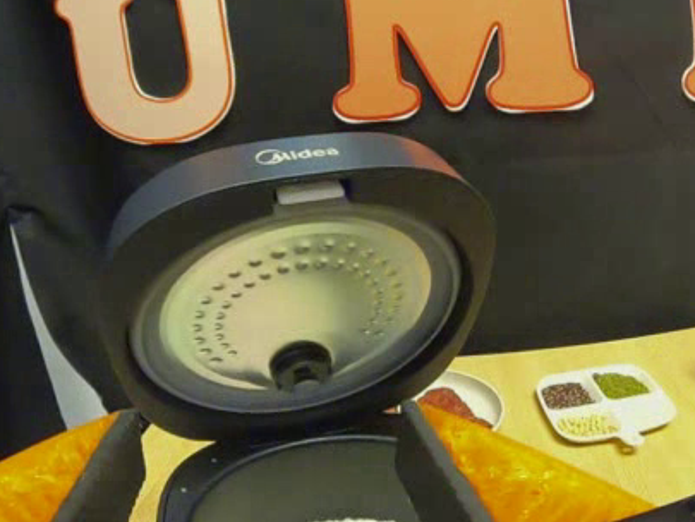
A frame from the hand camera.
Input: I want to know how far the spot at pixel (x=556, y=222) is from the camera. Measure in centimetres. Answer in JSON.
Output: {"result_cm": 71.8}
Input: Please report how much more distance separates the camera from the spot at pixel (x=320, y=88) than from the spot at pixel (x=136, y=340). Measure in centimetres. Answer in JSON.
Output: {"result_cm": 40.8}
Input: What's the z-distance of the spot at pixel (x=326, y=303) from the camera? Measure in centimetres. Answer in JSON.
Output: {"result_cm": 34.1}
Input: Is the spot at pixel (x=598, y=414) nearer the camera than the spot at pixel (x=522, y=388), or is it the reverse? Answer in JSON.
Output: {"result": "spot at pixel (x=598, y=414)"}
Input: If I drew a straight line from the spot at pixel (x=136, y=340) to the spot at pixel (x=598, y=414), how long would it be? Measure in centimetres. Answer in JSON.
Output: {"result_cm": 55.1}
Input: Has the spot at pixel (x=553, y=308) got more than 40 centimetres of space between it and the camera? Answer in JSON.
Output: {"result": true}
